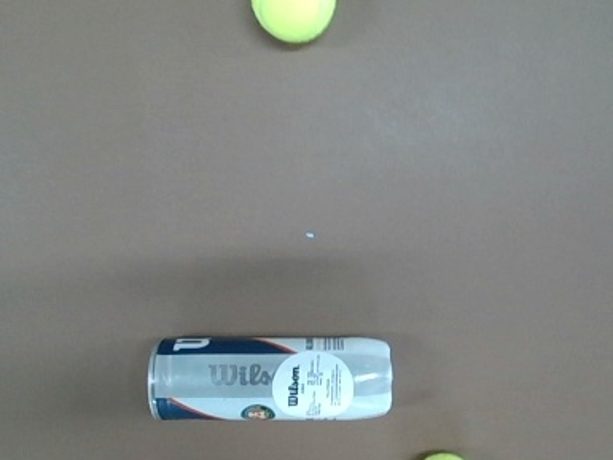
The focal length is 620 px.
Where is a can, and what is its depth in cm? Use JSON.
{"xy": [203, 378], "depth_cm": 53.1}
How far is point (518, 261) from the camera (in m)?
0.585
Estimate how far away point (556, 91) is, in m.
0.553
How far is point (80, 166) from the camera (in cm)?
55.8
